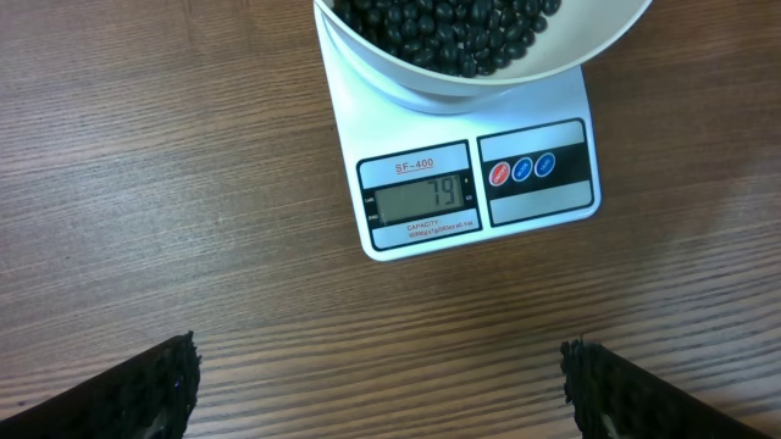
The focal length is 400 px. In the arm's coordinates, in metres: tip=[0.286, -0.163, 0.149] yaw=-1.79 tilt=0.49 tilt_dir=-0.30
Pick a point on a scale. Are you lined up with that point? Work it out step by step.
Scale: at (536, 210)
Going straight down, the gripper lands at: (378, 280)
Error right in the picture ≈ 0.095 m
Error up in the picture ≈ 0.046 m
Picture right, in the arm's axes = (cos(yaw), sin(yaw)) = (cos(-1.79), sin(-1.79)) = (-0.217, -0.976)
Picture up, in the arm's axes = (-sin(yaw), cos(yaw)) = (0.976, -0.217)
Move = error right × picture right + error up × picture up = 0.095 × (-0.217, -0.976) + 0.046 × (0.976, -0.217) = (0.024, -0.103) m
Goal = tip + move = (0.286, -0.163) + (0.024, -0.103) = (0.310, -0.266) m
Distance to move = √(0.024² + (-0.103)²) = 0.106 m
Lined up (within 0.02 m)? 0.106 ≥ 0.02, so no
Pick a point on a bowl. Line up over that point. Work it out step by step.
Bowl: at (599, 49)
Going straight down, the gripper lands at: (378, 280)
Error right in the picture ≈ 0.083 m
Error up in the picture ≈ 0.104 m
Picture right, in the arm's axes = (cos(yaw), sin(yaw)) = (cos(-1.79), sin(-1.79)) = (-0.217, -0.976)
Picture up, in the arm's axes = (-sin(yaw), cos(yaw)) = (0.976, -0.217)
Move = error right × picture right + error up × picture up = 0.083 × (-0.217, -0.976) + 0.104 × (0.976, -0.217) = (0.083, -0.104) m
Goal = tip + move = (0.286, -0.163) + (0.083, -0.104) = (0.369, -0.267) m
Distance to move = √(0.083² + (-0.104)²) = 0.133 m
Lined up already (within 0.02 m)? 0.133 ≥ 0.02, so no
